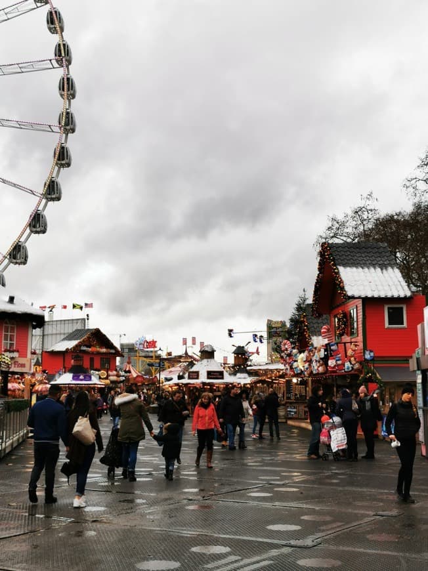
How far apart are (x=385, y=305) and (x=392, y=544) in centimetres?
2294

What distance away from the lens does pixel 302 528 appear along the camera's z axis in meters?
8.02

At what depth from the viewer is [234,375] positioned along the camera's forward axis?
5331 cm

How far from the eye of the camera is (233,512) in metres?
9.06

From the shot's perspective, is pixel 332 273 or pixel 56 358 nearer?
pixel 332 273

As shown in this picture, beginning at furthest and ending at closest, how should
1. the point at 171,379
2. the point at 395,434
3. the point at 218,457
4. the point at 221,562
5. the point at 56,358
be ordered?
the point at 56,358 > the point at 171,379 > the point at 218,457 > the point at 395,434 > the point at 221,562

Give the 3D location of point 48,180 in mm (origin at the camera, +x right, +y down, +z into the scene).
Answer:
(-7443, -4750, 31328)

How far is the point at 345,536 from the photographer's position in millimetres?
7492

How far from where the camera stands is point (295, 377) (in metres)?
39.2

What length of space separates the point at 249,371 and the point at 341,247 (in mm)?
31056

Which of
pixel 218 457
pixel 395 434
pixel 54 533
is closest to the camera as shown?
pixel 54 533

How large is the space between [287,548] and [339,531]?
105 centimetres

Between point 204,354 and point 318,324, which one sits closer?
point 318,324

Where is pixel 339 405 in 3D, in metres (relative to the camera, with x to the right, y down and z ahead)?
(3.12, 2.97, 17.23)

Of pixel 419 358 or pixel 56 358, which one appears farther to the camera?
pixel 56 358

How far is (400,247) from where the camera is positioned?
141ft

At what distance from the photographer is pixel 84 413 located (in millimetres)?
9945

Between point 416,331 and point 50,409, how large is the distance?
71.4 feet

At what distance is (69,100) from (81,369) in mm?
15058

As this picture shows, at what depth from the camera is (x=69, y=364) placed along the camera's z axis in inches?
3017

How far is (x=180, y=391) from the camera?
1562 centimetres

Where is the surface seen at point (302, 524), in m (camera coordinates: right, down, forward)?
(1.04, 2.83, 8.21)

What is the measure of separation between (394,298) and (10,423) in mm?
16907
